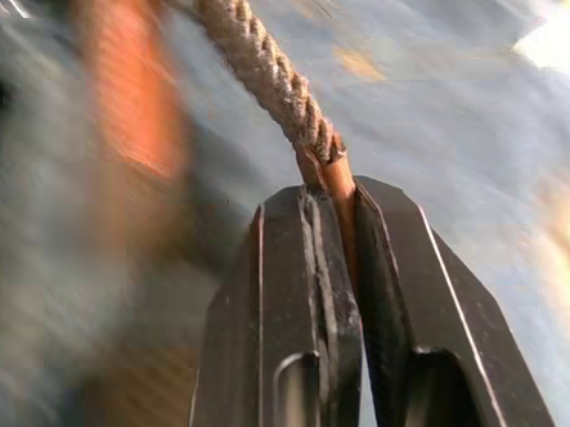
Estimate depth: the point at <385, 417>. about 6.9cm
What's the range from the camera to the point at <317, 413>? about 6.2cm
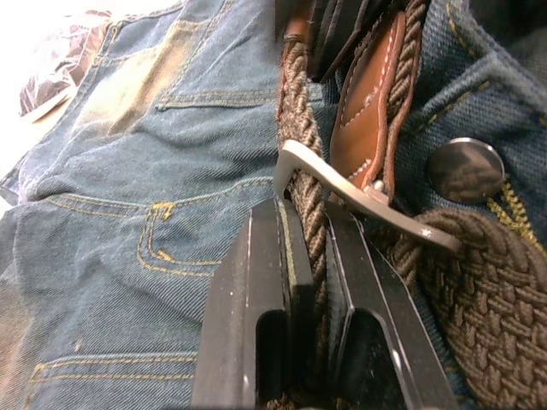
Estimate depth: the point at <302, 112>. about 8.4cm
What's the range from the camera to the point at <181, 120>? about 23.3cm
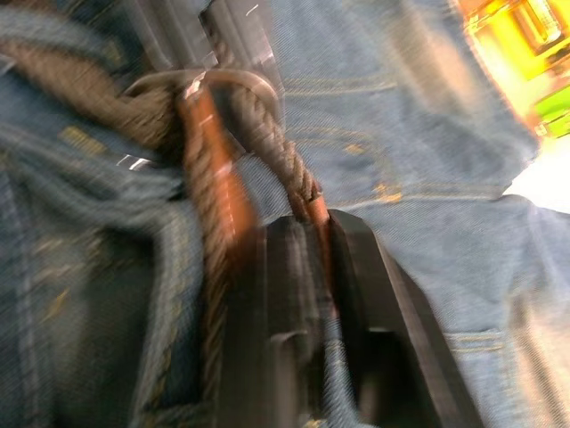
Estimate depth: the point at <34, 179>. about 8.8cm
What's the range from the camera to the point at <58, 290>? about 8.7cm
